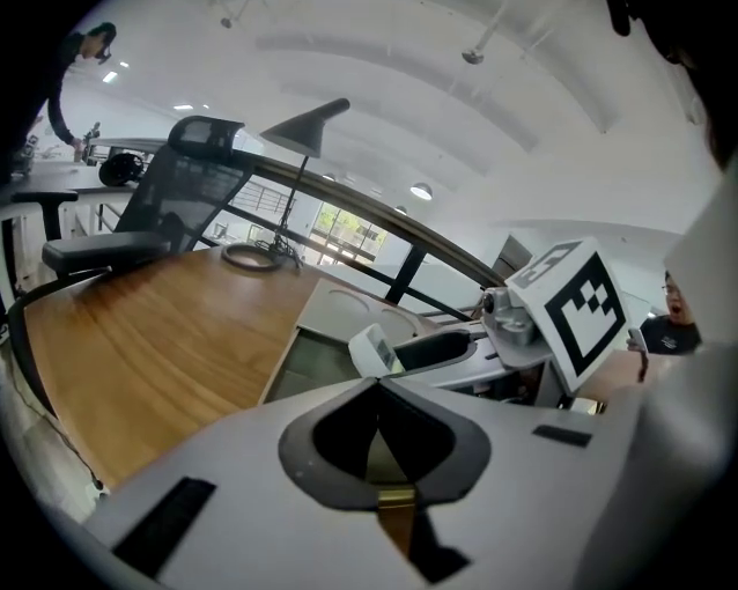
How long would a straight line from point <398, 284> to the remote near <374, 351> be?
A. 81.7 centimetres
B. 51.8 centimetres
B
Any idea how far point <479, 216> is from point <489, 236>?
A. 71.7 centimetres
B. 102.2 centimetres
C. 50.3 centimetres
C
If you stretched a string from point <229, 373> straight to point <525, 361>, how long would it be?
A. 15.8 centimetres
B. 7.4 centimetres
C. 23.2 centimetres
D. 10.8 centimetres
C
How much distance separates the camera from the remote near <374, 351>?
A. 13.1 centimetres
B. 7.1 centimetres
A
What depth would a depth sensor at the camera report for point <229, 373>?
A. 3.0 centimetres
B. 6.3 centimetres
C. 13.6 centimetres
C
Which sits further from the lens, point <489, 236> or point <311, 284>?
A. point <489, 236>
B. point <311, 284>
A
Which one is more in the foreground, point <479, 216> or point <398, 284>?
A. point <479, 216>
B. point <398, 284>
B
